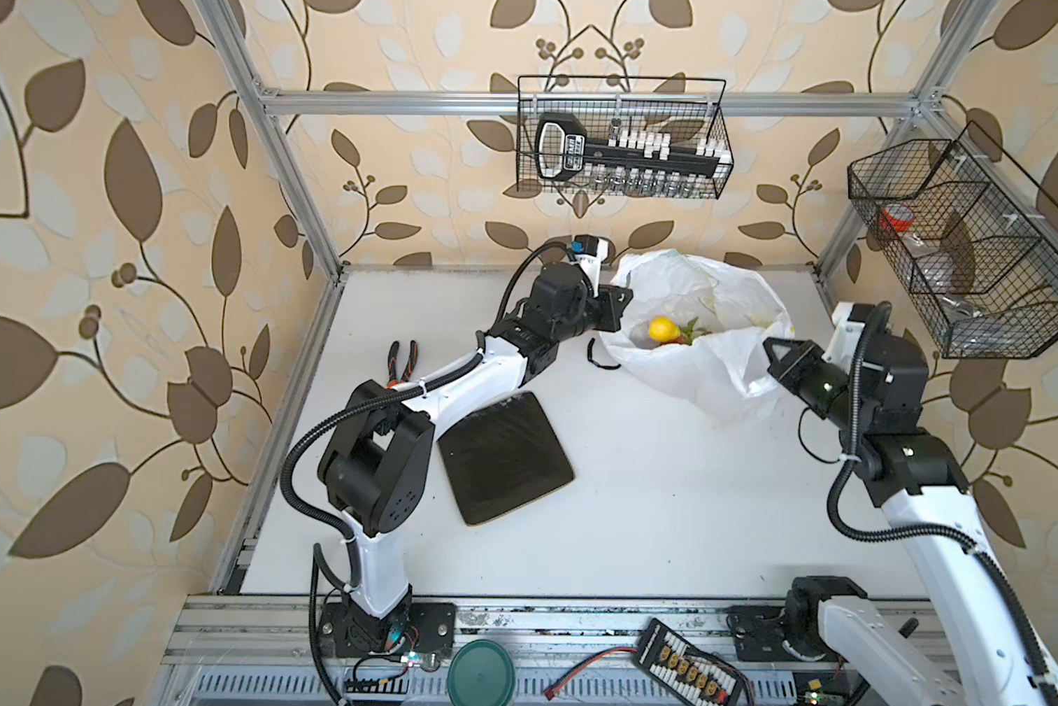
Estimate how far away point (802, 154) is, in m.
1.032
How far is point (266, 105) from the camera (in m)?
0.939
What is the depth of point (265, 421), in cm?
100.9
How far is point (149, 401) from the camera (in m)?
0.709
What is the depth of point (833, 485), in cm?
52.7
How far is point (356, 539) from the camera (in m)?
0.546
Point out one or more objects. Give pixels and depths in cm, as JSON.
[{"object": "side black wire basket", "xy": [992, 272], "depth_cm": 74.8}, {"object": "black charger board", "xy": [708, 688], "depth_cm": 69.6}, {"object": "red capped clear bottle", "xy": [897, 217], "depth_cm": 89.4}, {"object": "rear black wire basket", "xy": [677, 149], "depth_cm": 83.7}, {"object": "black tool in basket", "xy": [563, 152], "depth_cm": 86.7}, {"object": "green round lid", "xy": [481, 673], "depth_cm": 63.1}]
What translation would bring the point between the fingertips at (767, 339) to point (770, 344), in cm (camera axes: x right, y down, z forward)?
-0.3, 0.6, -1.6
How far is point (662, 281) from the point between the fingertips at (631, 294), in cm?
8.9
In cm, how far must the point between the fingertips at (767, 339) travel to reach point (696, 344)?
12.4
